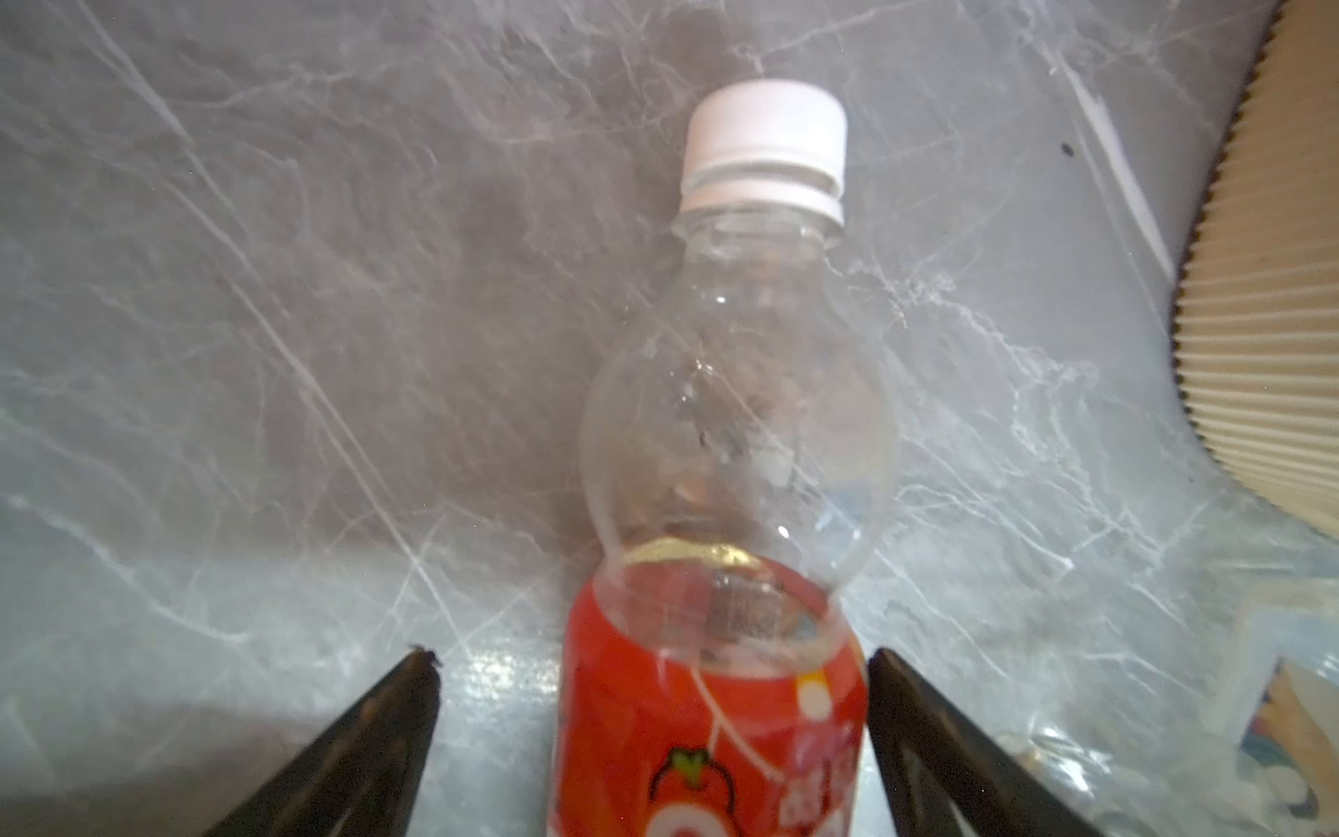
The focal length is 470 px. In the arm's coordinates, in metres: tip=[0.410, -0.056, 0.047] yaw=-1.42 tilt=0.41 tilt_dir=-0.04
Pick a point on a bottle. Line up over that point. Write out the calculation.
Bottle: pixel (741, 727)
Where the gripper would land: (649, 682)
Gap right in the picture: about 0.011 m
Gap up in the picture: about 0.008 m, after correcting for the viewing angle (in raw pixels, the point is below the landing spot)
Picture right, in the arm's axes = (cos(yaw), sin(yaw)) = (cos(-1.42), sin(-1.42)) = (0.150, -0.989)
Picture up, in the arm's axes = (-sin(yaw), cos(yaw)) = (0.989, 0.150)
Move = gap right * picture right + gap up * picture up = 0.011 * (0.150, -0.989) + 0.008 * (0.989, 0.150) = (0.010, -0.010) m
Goal = tip + move = (0.410, -0.056) + (0.010, -0.010) = (0.420, -0.066) m
Length of the move = sqrt(0.010^2 + (-0.010)^2) = 0.014 m
Lined up before the move (within 0.02 m)? 0.014 < 0.02, so yes
